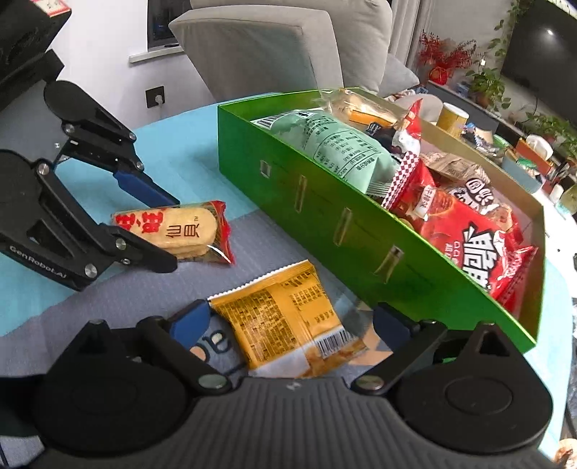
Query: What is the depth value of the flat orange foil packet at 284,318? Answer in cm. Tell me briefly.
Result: The flat orange foil packet at 284,318 sits about 14.1 cm away.
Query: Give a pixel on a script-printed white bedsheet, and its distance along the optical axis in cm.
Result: I don't see the script-printed white bedsheet anywhere in the frame.
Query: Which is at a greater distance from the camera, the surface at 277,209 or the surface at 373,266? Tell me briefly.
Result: It would be the surface at 277,209.
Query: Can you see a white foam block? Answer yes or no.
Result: no
